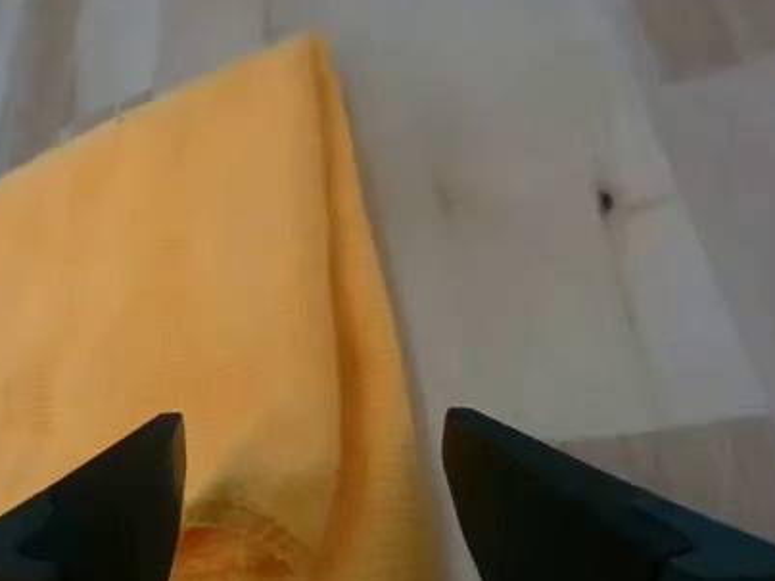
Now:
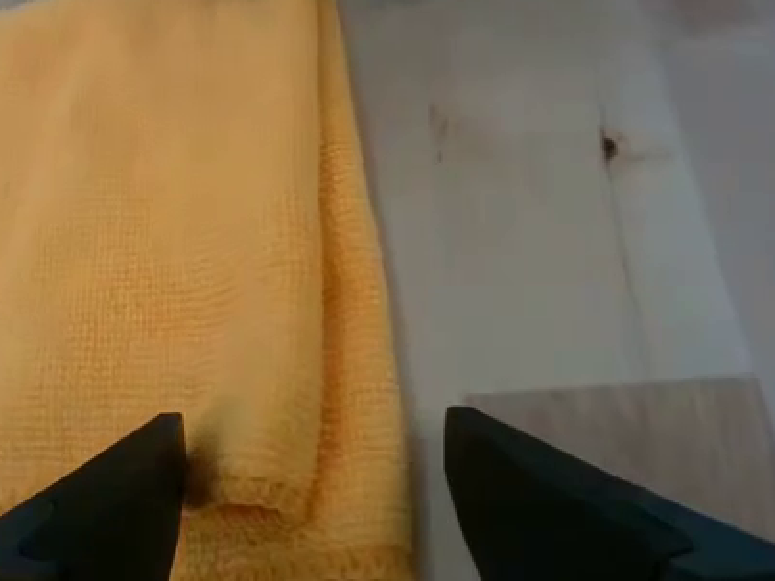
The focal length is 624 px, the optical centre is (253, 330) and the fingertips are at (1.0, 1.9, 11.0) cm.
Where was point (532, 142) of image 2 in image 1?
[531, 204]
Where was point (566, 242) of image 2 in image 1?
[567, 295]
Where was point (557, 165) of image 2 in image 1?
[556, 222]
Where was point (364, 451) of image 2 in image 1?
[384, 513]
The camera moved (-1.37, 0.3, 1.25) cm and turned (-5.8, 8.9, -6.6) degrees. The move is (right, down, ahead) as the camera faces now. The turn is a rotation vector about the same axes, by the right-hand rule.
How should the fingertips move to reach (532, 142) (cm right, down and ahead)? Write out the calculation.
Same point in image 1: (531, 204)
Lens distortion: small
Without the rotation = (531, 204) rotated by (5.8, -8.9, 6.6) degrees = (442, 172)
Parallax in x = 442 − 532 = -90 px
Pixels from centre = 442 − 253 = 189 px
Depth = (focal length × move right − pixels from centre × move ahead) ÷ parallax = (624 × (-1.37) − 189 × 1.25) ÷ (-90) = (-854.88 − 236.25) ÷ (-90) = -1091.13 ÷ (-90) = 12.1 cm
Right of the camera = (x − centre x) × depth ÷ focal length = (532 − 253) × 12.1 ÷ 624 = 5.4 cm
Down from the camera = (y − centre y) × depth ÷ focal length = (142 − 330) × 12.1 ÷ 624 = -3.6 cm
From the fingertips = (right, down, depth) − fingertips = (5.4, -3.6, 12.1) − (1.0, 1.9, 11.0) = (4.4, -5.5, 1.1) cm
If I closed now, would that point be between the fingertips? no
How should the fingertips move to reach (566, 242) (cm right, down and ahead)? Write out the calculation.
Same point in image 1: (567, 295)
Lens distortion: small
Without the rotation = (567, 295) rotated by (5.8, -8.9, 6.6) degrees = (461, 264)
Parallax in x = 461 − 566 = -105 px
Pixels from centre = 461 − 253 = 208 px
Depth = (focal length × move right − pixels from centre × move ahead) ÷ parallax = (624 × (-1.37) − 208 × 1.25) ÷ (-105) = (-854.88 − 260) ÷ (-105) = -1114.88 ÷ (-105) = 10.6 cm
Right of the camera = (x − centre x) × depth ÷ focal length = (566 − 253) × 10.6 ÷ 624 = 5.3 cm
Down from the camera = (y − centre y) × depth ÷ focal length = (242 − 330) × 10.6 ÷ 624 = -1.5 cm
From the fingertips = (right, down, depth) − fingertips = (5.3, -1.5, 10.6) − (1.0, 1.9, 11.0) = (4.3, -3.4, -0.4) cm
If I closed now, would that point be between the fingertips? no
